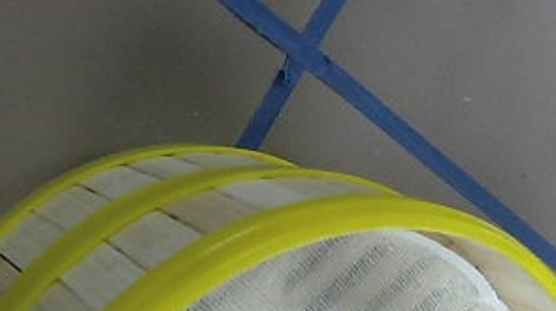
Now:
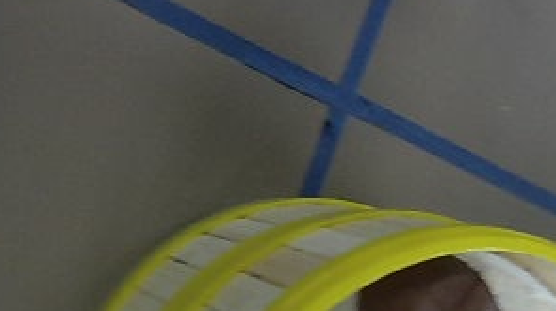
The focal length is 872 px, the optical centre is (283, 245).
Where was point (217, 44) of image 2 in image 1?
out of view
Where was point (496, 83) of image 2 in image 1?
[463, 71]
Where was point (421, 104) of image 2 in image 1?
[383, 76]
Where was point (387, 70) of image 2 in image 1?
[355, 31]
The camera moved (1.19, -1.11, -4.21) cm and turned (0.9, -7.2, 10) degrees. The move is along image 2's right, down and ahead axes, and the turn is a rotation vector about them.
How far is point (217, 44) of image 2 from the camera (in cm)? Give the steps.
Same point in image 1: out of view, so can't triangulate
Depth ≈ 37.3 cm
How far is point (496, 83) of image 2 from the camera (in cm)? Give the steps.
Same point in image 1: (463, 71)
Lens distortion: small
With the camera's turn undone = (463, 71) rotated by (-0.9, 7.2, -10) degrees = (546, 41)
Shift in x = 546 - 496 = 50 px
Pixels from centre = 546 - 283 = 263 px
Depth = (focal length × move right - pixels from centre × move ahead) / shift = (872 × 1.19 - 263 × (-4.21)) / 50 = (1037.68 - (-1107.23)) / 50 = 2144.91 / 50 = 42.9 cm
